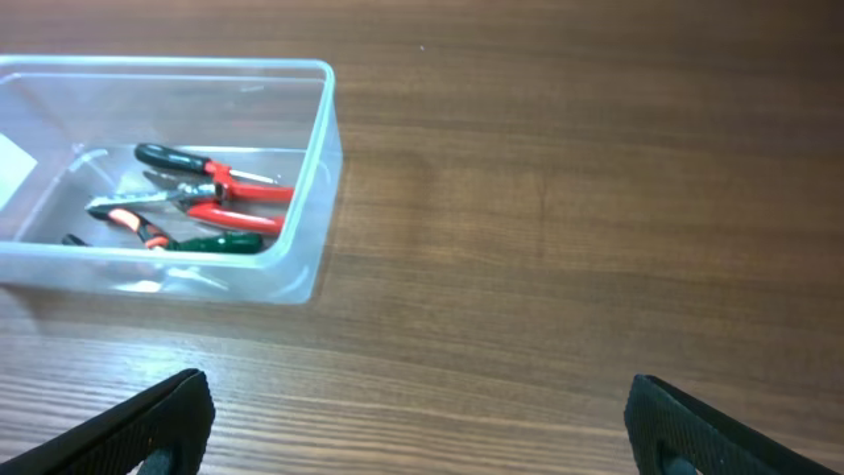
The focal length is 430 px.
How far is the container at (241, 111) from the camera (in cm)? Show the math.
Real size: about 19.7 cm
Edges: (168, 294), (172, 58)
Size in the image = sqrt((172 - 168)^2 + (294 - 58)^2) = 236 px
Depth = focal length * real size / size in the image = 430 * 19.7 / 236 = 35.9 cm
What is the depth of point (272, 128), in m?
0.404
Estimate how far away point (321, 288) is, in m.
0.352
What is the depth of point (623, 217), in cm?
37.3
